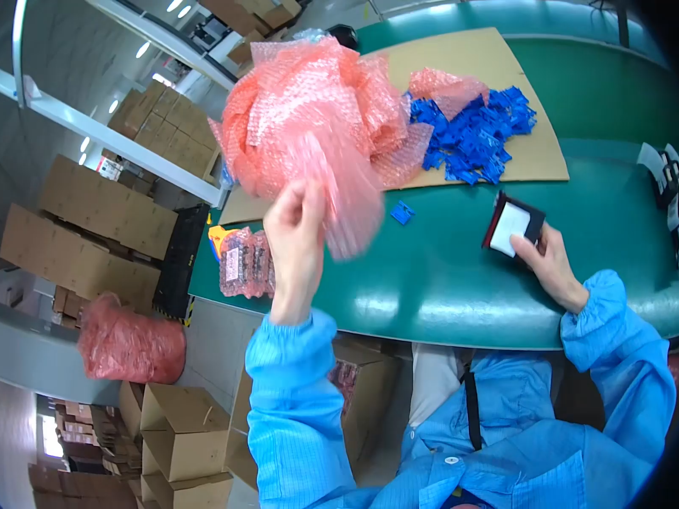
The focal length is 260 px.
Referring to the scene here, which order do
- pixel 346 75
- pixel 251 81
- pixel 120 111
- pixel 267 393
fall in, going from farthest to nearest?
pixel 120 111 → pixel 251 81 → pixel 346 75 → pixel 267 393

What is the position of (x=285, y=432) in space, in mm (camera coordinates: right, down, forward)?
(-65, 235, 280)

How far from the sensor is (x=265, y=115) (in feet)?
1.39

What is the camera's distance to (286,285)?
24.5 cm

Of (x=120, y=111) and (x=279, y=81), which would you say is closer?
(x=279, y=81)

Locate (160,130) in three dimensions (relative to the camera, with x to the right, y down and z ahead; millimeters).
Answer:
(-1669, -1199, 1857)

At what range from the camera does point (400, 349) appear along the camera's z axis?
3.429ft

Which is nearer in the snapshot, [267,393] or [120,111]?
[267,393]

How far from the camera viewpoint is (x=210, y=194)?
71.7cm

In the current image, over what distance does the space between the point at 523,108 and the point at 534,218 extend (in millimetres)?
281

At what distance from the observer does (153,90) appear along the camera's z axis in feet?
5.16

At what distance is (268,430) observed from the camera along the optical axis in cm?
28.2

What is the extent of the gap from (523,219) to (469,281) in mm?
139

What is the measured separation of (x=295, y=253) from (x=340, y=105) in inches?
11.63

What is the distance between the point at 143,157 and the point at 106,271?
218.2 cm

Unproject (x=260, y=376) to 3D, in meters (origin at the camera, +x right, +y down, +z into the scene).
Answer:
(-0.094, 0.150, 0.285)

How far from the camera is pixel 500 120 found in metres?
0.36

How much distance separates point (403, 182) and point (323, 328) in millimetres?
288

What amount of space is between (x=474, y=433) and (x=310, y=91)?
0.69 m

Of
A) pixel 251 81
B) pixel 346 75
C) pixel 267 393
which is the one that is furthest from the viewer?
pixel 251 81

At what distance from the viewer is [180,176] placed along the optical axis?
62.3 centimetres

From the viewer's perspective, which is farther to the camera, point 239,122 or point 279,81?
point 239,122

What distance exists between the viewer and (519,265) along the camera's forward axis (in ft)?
1.05
